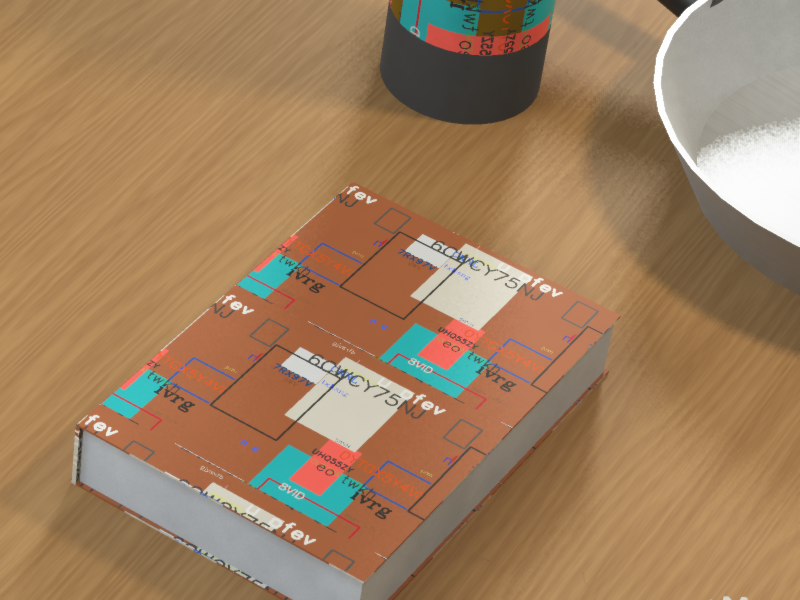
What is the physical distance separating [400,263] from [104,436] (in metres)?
0.167

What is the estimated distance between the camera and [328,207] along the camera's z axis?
4.493 ft

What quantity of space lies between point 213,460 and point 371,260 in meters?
0.142

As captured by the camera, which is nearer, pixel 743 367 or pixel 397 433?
pixel 397 433

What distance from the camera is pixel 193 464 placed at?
1242 millimetres

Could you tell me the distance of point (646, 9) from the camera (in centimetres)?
156.4

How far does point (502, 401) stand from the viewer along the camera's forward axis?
4.231 feet

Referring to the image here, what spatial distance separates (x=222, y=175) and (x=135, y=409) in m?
0.197

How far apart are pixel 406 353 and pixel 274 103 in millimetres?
211

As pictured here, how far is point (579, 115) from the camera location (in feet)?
4.900

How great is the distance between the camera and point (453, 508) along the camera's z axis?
126.4cm

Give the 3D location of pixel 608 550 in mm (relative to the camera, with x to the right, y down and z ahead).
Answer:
(83, 100, 1279)

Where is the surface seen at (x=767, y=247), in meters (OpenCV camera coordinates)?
(0.159, -0.023, 1.390)

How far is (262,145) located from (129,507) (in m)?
0.244

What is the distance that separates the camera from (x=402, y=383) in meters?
1.291

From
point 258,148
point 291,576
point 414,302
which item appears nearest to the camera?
point 291,576

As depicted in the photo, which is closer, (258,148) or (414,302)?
(414,302)

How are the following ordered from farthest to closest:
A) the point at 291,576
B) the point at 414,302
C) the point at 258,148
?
the point at 258,148 → the point at 414,302 → the point at 291,576

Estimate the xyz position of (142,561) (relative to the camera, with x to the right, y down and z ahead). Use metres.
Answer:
(-0.100, 0.102, 1.244)

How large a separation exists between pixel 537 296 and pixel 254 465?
163 mm

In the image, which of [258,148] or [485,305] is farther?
[258,148]

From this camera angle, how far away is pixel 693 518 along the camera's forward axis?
4.260 feet

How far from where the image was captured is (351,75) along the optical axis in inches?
58.90
